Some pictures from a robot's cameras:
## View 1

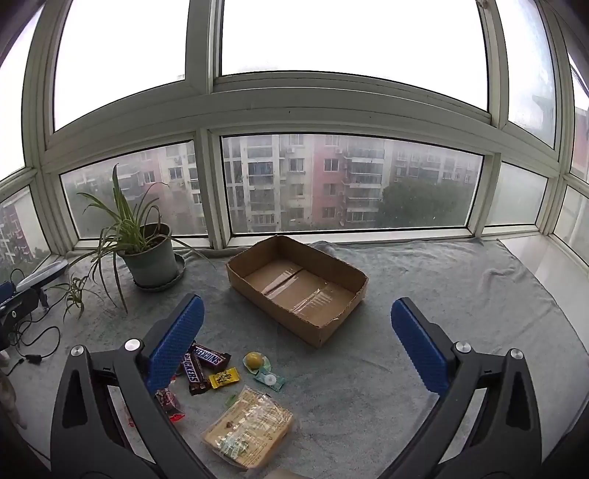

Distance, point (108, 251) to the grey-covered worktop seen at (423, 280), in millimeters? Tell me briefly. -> Close to 713 mm.
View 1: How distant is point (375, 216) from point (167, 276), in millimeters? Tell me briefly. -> Straight line: 586 mm.
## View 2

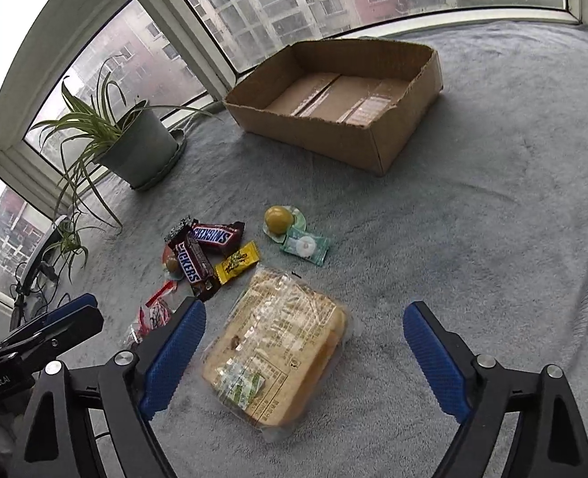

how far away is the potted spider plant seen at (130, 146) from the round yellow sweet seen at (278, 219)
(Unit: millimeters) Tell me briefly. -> Straight line: 306 mm.
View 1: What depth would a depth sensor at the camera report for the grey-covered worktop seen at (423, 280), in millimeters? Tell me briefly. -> 487 mm from the camera.
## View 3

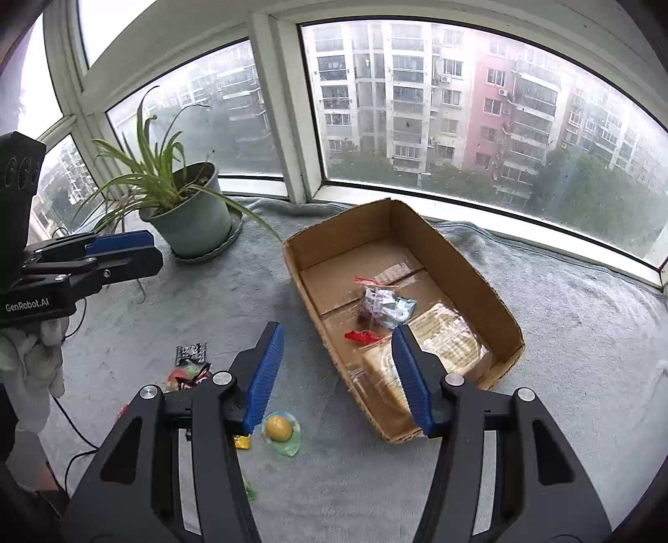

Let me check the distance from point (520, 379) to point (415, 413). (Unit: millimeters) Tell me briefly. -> 248 mm or so.
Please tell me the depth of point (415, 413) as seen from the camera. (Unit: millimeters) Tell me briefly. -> Estimated at 74 mm.
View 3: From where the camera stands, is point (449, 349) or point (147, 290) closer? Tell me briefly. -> Point (449, 349), I think.
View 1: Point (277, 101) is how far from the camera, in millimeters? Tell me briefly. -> 416 mm, roughly.
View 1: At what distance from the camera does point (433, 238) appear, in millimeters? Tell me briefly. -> Maybe 643 mm.
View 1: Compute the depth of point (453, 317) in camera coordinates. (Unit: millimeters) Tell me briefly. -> Around 374 mm.
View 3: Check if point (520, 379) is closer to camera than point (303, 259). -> Yes
